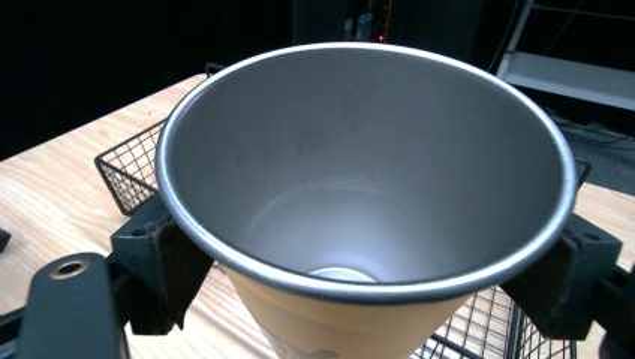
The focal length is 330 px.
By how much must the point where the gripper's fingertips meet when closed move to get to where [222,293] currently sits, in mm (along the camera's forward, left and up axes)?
(161, 88, -90)

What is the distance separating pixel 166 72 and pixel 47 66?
1.383 ft

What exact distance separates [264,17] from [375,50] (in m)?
1.535

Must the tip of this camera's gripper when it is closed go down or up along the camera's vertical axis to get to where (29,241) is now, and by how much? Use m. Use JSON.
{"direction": "down", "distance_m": 0.055}

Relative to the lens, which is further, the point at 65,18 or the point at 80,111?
the point at 80,111

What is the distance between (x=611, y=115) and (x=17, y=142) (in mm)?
2515

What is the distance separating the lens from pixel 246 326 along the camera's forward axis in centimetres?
25.2

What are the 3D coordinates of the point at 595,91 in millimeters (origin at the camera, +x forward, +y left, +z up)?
(1387, -1195, 375)

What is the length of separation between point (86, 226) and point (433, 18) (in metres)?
1.658

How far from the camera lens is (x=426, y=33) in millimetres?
1608

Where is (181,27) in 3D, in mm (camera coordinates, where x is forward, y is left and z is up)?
(1306, 545, 612)

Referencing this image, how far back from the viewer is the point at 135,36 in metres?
1.176

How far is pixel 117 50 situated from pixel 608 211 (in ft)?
4.522

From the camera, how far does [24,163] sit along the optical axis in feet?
1.355

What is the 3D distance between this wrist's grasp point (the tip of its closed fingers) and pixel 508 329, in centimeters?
22.4

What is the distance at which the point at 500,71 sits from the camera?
1512 mm

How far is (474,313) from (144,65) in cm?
137.5

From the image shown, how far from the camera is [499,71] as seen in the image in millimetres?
1517

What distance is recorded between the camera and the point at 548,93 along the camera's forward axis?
1.769m

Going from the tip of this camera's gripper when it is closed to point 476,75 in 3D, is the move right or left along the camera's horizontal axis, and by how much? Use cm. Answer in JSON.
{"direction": "right", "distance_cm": 3.1}

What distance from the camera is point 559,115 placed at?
178.5cm

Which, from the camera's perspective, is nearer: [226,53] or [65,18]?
[65,18]

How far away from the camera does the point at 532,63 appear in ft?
4.771

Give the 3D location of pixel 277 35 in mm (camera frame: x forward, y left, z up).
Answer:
(1492, 180, 663)

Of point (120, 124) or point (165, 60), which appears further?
point (165, 60)

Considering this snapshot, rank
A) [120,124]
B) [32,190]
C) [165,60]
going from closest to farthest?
1. [32,190]
2. [120,124]
3. [165,60]

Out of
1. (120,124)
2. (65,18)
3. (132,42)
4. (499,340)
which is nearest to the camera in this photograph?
(499,340)
